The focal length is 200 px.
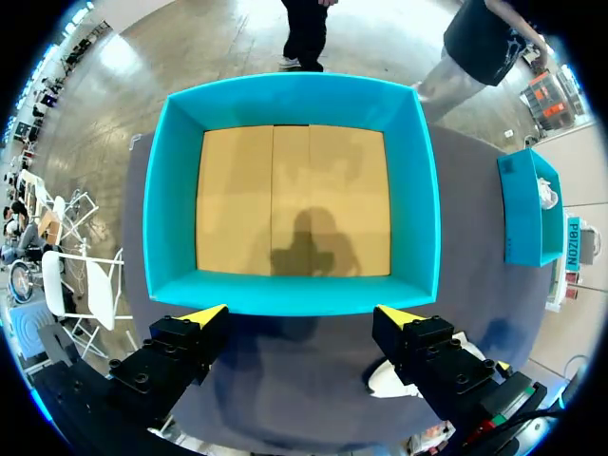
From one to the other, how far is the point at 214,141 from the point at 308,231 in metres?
0.25

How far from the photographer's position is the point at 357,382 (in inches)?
13.51

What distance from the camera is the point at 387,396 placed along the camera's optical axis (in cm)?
28.9

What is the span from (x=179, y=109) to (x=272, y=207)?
0.782 ft

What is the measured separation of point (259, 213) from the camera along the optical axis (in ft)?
1.10

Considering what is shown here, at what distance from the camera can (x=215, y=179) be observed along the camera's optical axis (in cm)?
33.5

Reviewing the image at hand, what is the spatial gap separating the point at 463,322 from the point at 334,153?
50.3cm

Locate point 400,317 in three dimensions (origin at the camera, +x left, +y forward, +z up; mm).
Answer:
(-46, 81, -40)

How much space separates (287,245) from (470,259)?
1.381ft

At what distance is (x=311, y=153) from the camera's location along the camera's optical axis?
0.34 m

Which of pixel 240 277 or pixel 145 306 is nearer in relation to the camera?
pixel 240 277

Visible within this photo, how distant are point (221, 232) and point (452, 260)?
1.550ft

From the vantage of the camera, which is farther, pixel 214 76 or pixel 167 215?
pixel 214 76

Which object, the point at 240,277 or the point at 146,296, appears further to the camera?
the point at 146,296

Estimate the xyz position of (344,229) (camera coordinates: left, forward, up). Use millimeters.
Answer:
(-71, 337, 6)

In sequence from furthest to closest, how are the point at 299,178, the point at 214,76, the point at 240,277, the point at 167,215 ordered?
the point at 214,76
the point at 299,178
the point at 240,277
the point at 167,215

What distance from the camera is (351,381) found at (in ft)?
1.13

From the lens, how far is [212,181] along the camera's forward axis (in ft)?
1.10

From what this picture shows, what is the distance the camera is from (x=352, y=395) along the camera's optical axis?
343mm

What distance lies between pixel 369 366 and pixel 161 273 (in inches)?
16.70

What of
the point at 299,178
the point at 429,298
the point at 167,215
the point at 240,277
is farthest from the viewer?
the point at 299,178

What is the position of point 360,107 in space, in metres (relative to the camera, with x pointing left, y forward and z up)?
(-0.094, 0.271, 0.203)

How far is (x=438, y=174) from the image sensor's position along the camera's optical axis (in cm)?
34.5
